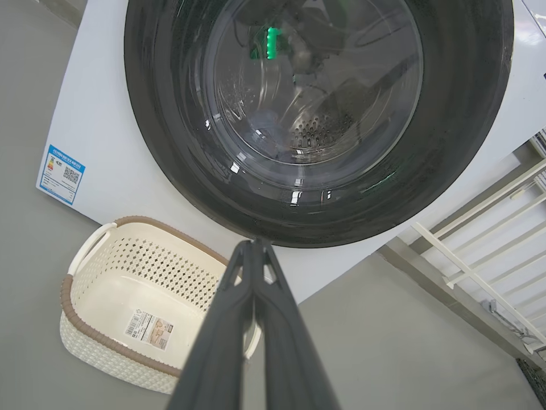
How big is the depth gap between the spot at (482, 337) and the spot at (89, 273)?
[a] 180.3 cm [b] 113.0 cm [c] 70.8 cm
[b] 113.0 cm
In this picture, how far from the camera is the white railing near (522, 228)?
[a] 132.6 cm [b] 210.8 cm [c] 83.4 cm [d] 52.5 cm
[a] 132.6 cm
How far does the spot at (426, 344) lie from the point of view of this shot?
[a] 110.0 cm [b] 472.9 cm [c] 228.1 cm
[a] 110.0 cm
